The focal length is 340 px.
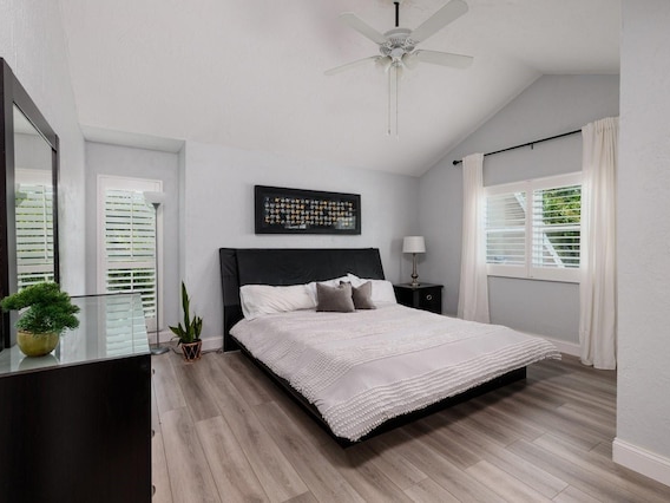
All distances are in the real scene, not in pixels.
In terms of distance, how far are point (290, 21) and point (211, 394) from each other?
3.10 m

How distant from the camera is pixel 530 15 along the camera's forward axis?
2.77 m

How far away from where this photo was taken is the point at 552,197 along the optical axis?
395 cm

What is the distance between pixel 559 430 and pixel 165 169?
465 cm

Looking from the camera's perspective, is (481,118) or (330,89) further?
(481,118)

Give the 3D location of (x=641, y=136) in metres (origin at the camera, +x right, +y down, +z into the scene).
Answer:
(1.65, -0.62, 1.85)

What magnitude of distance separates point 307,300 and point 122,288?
2173mm

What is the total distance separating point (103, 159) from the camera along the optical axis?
12.8ft

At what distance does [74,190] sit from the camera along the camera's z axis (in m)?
2.85

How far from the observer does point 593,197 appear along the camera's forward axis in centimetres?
347

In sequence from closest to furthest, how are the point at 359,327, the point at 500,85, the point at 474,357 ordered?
the point at 474,357 < the point at 359,327 < the point at 500,85

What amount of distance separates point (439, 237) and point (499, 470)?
12.5 ft

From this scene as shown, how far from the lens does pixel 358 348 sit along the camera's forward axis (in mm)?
2440

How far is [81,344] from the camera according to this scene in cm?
117

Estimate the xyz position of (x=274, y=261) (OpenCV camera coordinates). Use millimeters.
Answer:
(-749, 123, 4238)

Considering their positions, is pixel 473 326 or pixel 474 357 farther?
pixel 473 326

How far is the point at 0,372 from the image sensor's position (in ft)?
2.92

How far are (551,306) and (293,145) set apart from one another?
3.61 metres

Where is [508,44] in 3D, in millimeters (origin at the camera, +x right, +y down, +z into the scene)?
(1664, -1981, 3291)

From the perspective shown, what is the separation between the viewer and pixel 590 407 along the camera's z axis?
2588 mm

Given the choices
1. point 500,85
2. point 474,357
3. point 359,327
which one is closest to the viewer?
point 474,357

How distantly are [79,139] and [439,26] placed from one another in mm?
3317

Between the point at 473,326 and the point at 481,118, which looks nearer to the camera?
the point at 473,326
